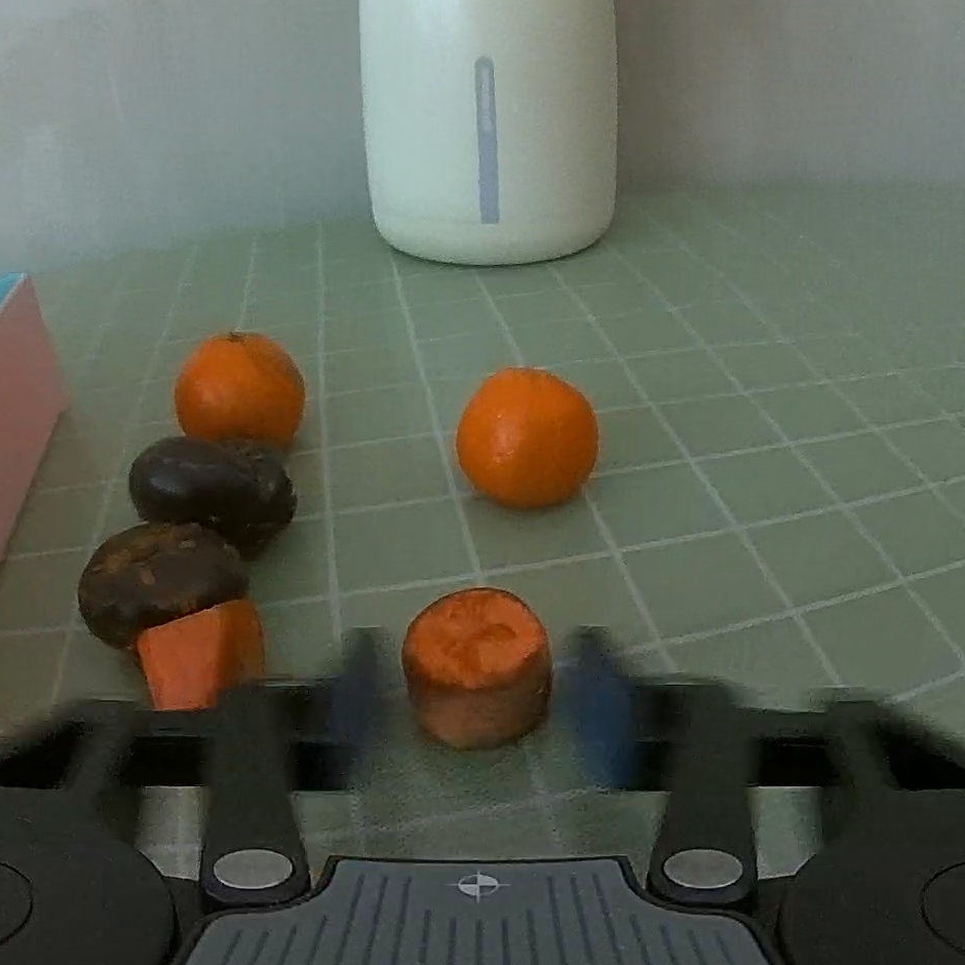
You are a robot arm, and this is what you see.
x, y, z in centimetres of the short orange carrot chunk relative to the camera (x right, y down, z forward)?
[-0.1, 4.1, 14.1]

